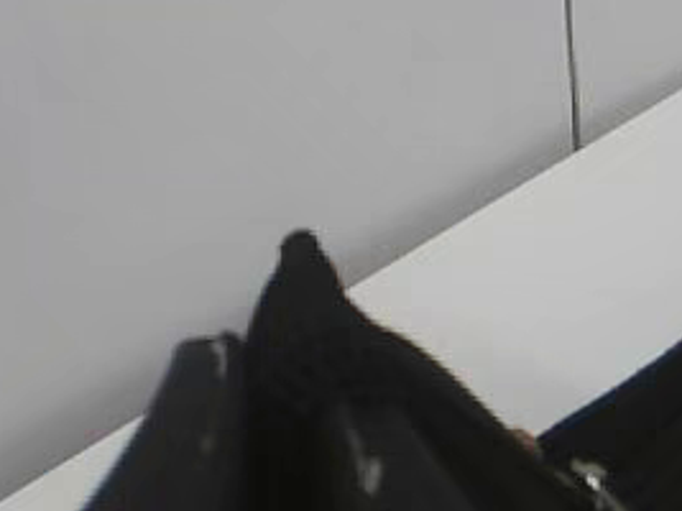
The surface at x=680, y=108 and the surface at x=496, y=185 sit about 4.6 inches from each other.
The Euclidean distance from the surface at x=553, y=93 to the surface at x=583, y=21 measures 1.6 inches.
In this photo, of the surface at x=553, y=93 and the surface at x=246, y=210, the one closer to the camera is the surface at x=246, y=210.
The z-distance from the camera to the surface at x=680, y=108 is 27.9 inches.
The estimated depth of the surface at x=144, y=244 from the camera is 21.7 inches.
The surface at x=238, y=264 lies at a distance from the surface at x=144, y=244 of about 2.2 inches.
